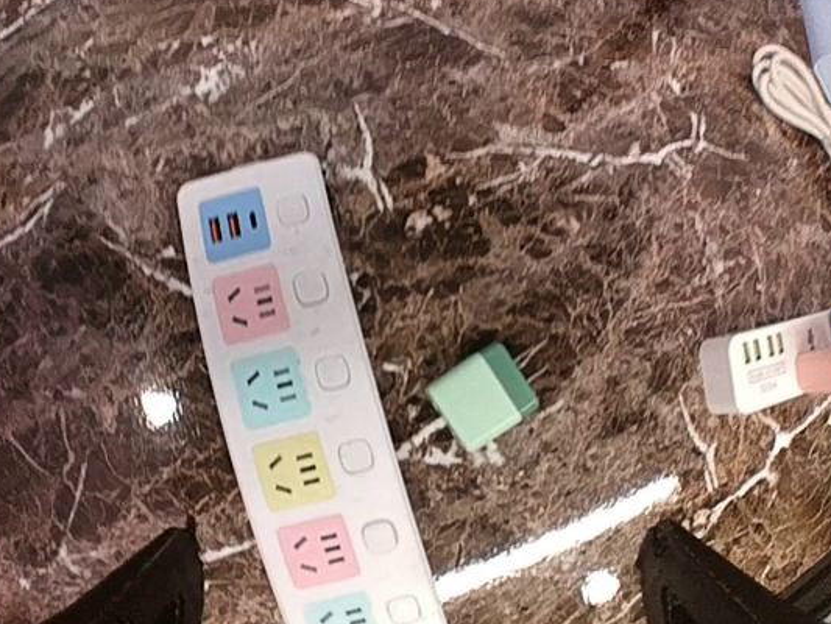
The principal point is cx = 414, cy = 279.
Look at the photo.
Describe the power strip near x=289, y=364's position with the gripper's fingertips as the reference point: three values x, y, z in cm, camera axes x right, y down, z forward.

-6.3, -1.4, 15.8

